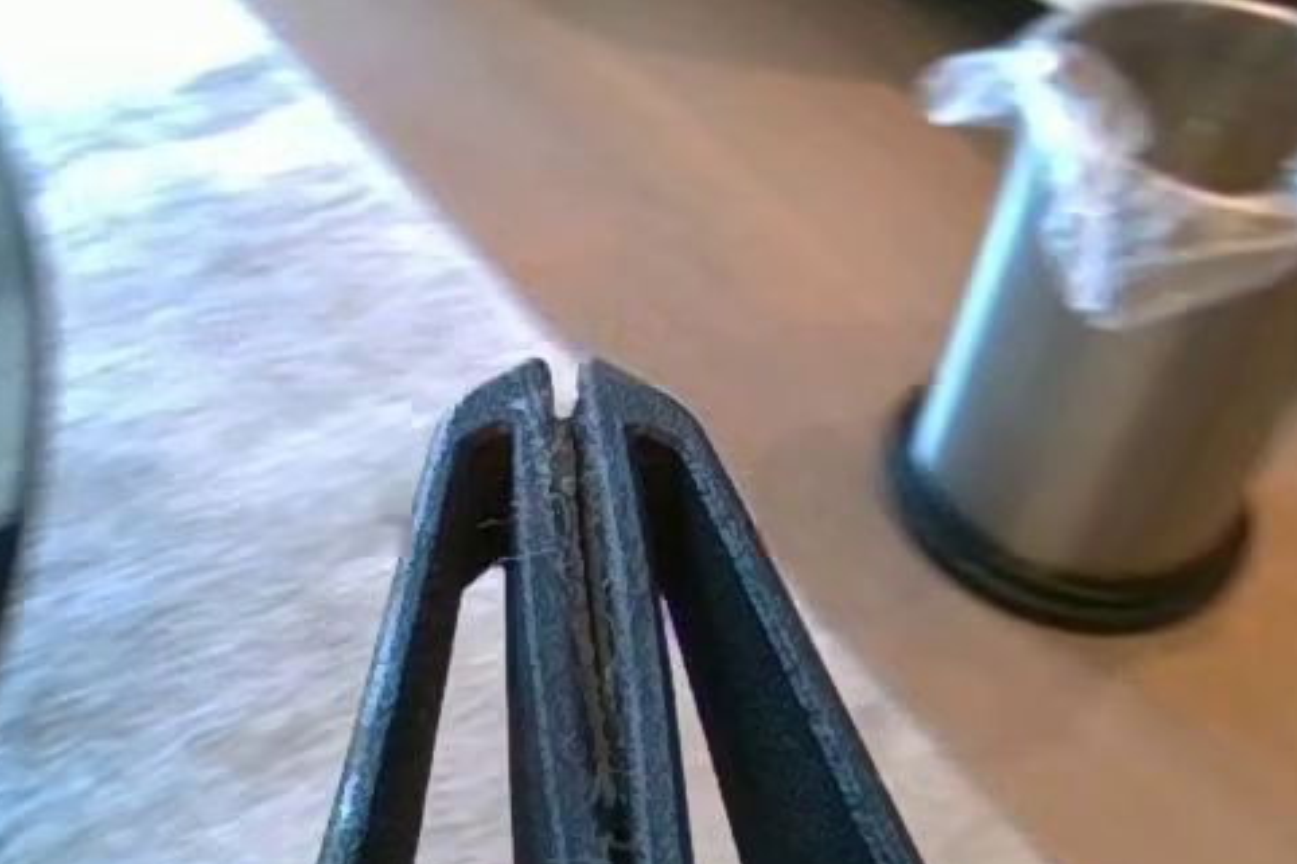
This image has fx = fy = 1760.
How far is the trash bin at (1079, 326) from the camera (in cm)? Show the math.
Physical size ≈ 36.5 cm
Edge pixels: (934, 562), (1277, 8)
Apparent size = √((1277 - 934)² + (562 - 8)²) = 652 px
Distance = focal length × physical size / apparent size = 1760 × 36.5 / 652 = 98.5 cm
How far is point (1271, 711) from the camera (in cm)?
101.8
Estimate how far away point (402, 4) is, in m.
1.512
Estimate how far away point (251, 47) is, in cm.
144.8
